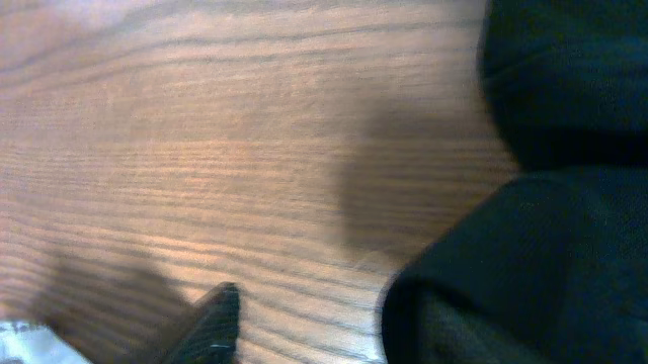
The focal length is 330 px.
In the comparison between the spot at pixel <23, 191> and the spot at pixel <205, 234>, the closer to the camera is the spot at pixel <205, 234>.
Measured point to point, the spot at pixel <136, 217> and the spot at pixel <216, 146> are 3.1 inches apart.
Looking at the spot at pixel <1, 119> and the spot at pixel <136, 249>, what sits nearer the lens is the spot at pixel <136, 249>.
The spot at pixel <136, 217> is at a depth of 8.7 inches.
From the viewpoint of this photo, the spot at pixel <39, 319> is 9.6 inches away.
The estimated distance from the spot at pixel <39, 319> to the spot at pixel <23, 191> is 4.3 inches.
